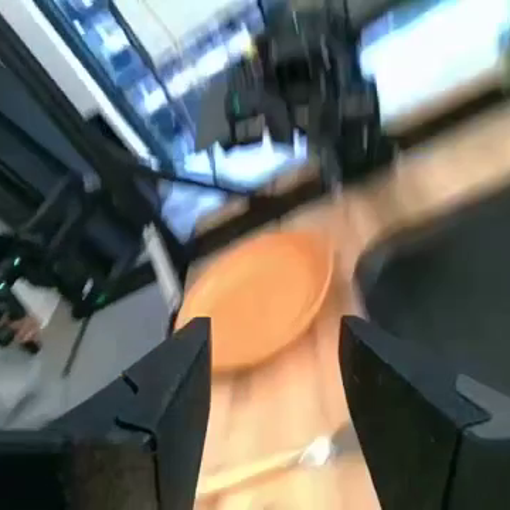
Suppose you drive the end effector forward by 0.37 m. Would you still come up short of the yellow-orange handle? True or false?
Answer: false
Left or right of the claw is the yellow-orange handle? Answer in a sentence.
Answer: Relative to the end effector, the yellow-orange handle falls on the left.
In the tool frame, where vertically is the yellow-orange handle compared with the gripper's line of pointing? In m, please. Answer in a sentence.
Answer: In the wrist camera image, the vertical offset of the yellow-orange handle from the gripper's pointing line is 0.333 m down.
